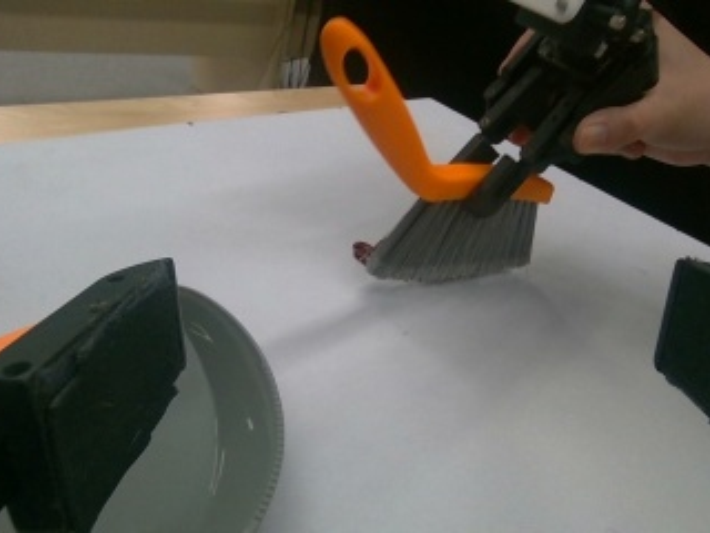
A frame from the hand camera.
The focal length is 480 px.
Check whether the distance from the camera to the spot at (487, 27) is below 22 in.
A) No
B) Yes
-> A) No
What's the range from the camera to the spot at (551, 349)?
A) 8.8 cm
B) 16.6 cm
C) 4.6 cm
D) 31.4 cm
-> D) 31.4 cm
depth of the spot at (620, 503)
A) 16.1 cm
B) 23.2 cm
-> B) 23.2 cm
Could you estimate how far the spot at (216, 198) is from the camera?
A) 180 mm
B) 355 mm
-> B) 355 mm
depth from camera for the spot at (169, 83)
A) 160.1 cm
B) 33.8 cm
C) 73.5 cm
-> A) 160.1 cm
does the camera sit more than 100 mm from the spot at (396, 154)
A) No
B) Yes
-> B) Yes
